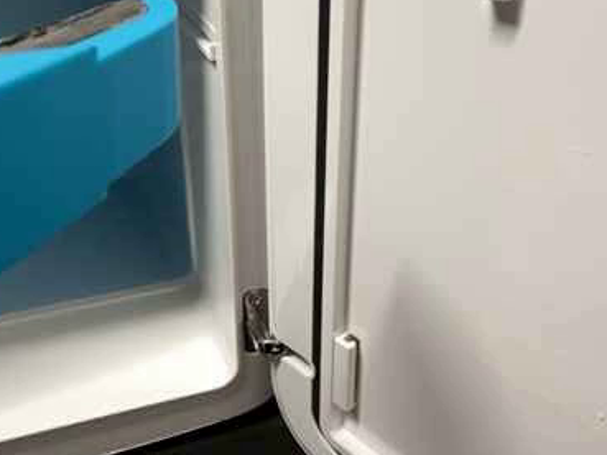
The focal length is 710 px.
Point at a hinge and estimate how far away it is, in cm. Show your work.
Location: (262, 340)
Edges: (245, 292), (269, 355)
Size in the image = sqrt((269 - 245)^2 + (355 - 292)^2) = 67 px
Actual size ≈ 2.9 cm
Distance from the camera = focal length * actual size / size in the image = 710 * 2.9 / 67 = 30.7 cm
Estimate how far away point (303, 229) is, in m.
0.274
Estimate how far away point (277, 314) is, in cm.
30.8
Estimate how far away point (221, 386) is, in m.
0.334
